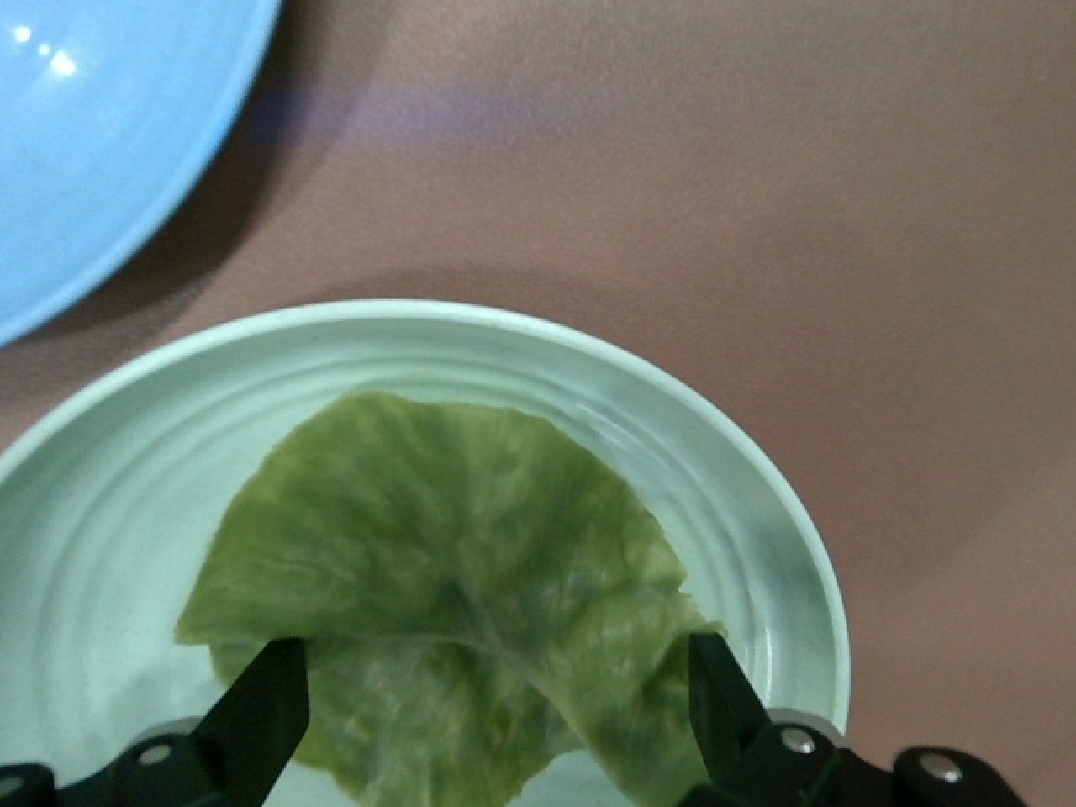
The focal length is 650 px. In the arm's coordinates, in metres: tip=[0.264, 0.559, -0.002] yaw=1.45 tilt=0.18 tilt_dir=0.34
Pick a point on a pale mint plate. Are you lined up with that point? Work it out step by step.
Pale mint plate: pixel (748, 488)
Spot straight below the gripper: (499, 643)
Gap right in the picture ≈ 0.051 m
Gap up in the picture ≈ 0.050 m
Picture right, in the arm's axes = (cos(yaw), sin(yaw)) = (cos(1.45), sin(1.45)) = (0.121, 0.993)
Picture up, in the arm's axes = (-sin(yaw), cos(yaw)) = (-0.993, 0.121)
Move = gap right × picture right + gap up × picture up = 0.051 × (0.121, 0.993) + 0.050 × (-0.993, 0.121) = (-0.043, 0.057) m
Goal = tip + move = (0.264, 0.559) + (-0.043, 0.057) = (0.221, 0.616) m
Distance to move = √((-0.043)² + 0.057²) = 0.071 m
Lined up (within 0.02 m)? 0.071 ≥ 0.02, so no
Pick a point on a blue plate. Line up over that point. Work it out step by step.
Blue plate: pixel (101, 118)
Spot straight below the gripper: (499, 643)
Gap right in the picture ≈ -0.066 m
Gap up in the picture ≈ 0.121 m
Picture right, in the arm's axes = (cos(yaw), sin(yaw)) = (cos(1.45), sin(1.45)) = (0.121, 0.993)
Picture up, in the arm's axes = (-sin(yaw), cos(yaw)) = (-0.993, 0.121)
Move = gap right × picture right + gap up × picture up = -0.066 × (0.121, 0.993) + 0.121 × (-0.993, 0.121) = (-0.128, -0.051) m
Goal = tip + move = (0.264, 0.559) + (-0.128, -0.051) = (0.136, 0.508) m
Distance to move = √((-0.128)² + (-0.051)²) = 0.138 m
Lined up before the move (within 0.02 m)? 0.138 ≥ 0.02, so no
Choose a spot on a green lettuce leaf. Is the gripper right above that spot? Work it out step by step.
Green lettuce leaf: pixel (437, 564)
Spot straight below the gripper: (499, 643)
Gap right in the picture ≈ -0.012 m
Gap up in the picture ≈ 0.033 m
Picture right, in the arm's axes = (cos(yaw), sin(yaw)) = (cos(1.45), sin(1.45)) = (0.121, 0.993)
Picture up, in the arm's axes = (-sin(yaw), cos(yaw)) = (-0.993, 0.121)
Move = gap right × picture right + gap up × picture up = -0.012 × (0.121, 0.993) + 0.033 × (-0.993, 0.121) = (-0.034, -0.008) m
Goal = tip + move = (0.264, 0.559) + (-0.034, -0.008) = (0.230, 0.551) m
Distance to move = √((-0.034)² + (-0.008)²) = 0.035 m
Lined up (within 0.02 m)? 0.035 ≥ 0.02, so no
